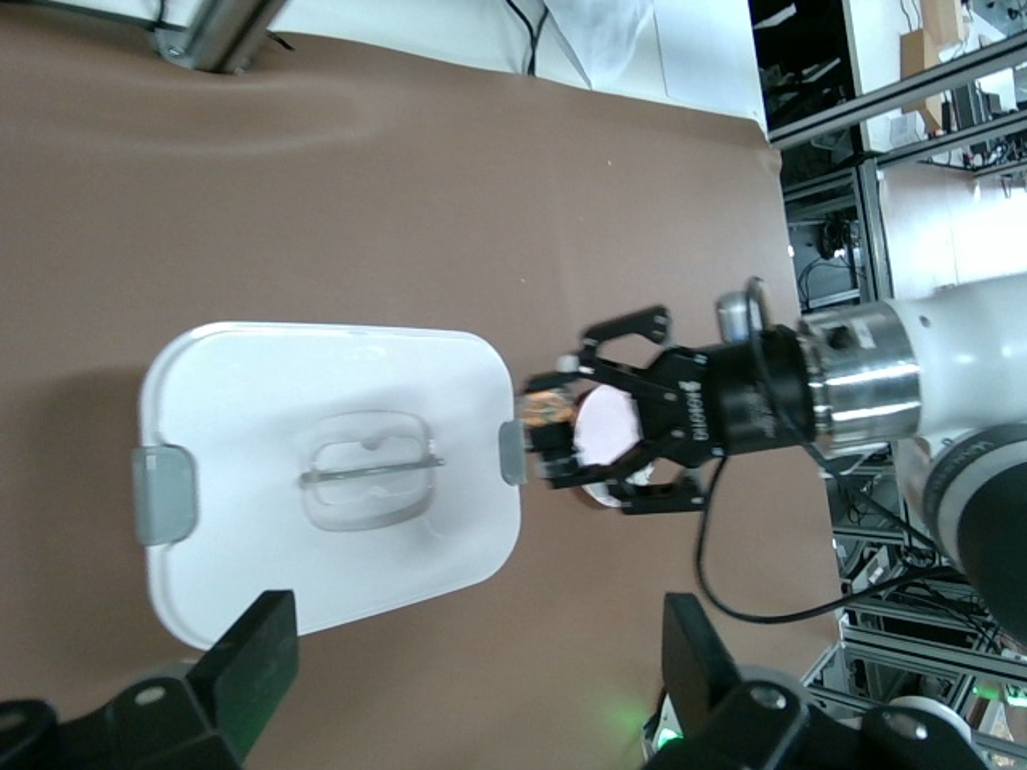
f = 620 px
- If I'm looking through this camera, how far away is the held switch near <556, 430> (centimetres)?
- approximately 44.4 centimetres
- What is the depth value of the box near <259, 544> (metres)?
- approximately 0.452 metres
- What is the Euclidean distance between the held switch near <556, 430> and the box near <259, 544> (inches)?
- approximately 9.1 inches
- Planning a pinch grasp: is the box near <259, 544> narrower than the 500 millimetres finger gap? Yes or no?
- yes
